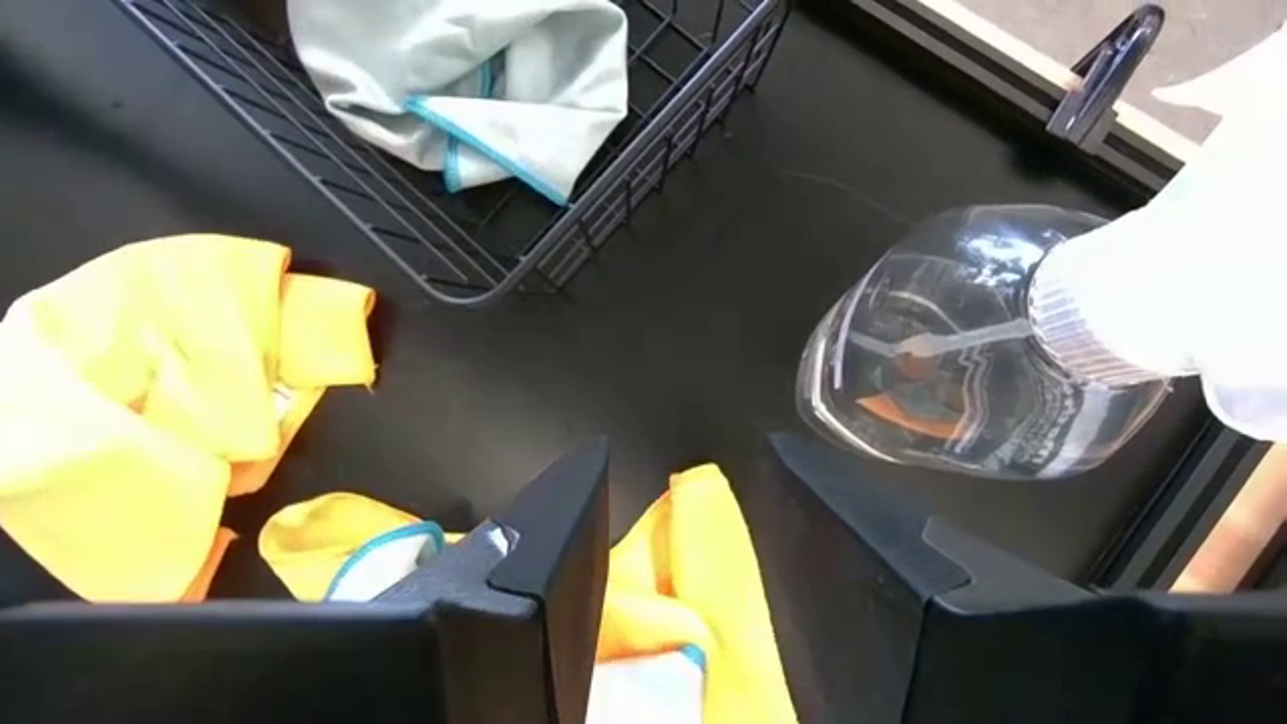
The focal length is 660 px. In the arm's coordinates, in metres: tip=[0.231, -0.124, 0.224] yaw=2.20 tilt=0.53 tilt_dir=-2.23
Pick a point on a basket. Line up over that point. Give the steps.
Basket: pixel (503, 238)
Spot straight below the gripper: (732, 458)
Offset right in the picture: about -0.123 m
Offset up in the picture: about 0.119 m
Picture right, in the arm's axes = (cos(yaw), sin(yaw)) = (cos(2.20), sin(2.20)) = (-0.589, 0.808)
Picture up, in the arm's axes = (-sin(yaw), cos(yaw)) = (-0.808, -0.589)
Move = offset right * picture right + offset up * picture up = -0.123 * (-0.589, 0.808) + 0.119 * (-0.808, -0.589) = (-0.024, -0.169) m
Target = tip + move = (0.231, -0.124) + (-0.024, -0.169) = (0.207, -0.293) m
Length of the move = sqrt((-0.024)^2 + (-0.169)^2) = 0.171 m
Already lined up (within 0.02 m)? 0.171 >= 0.02, so no
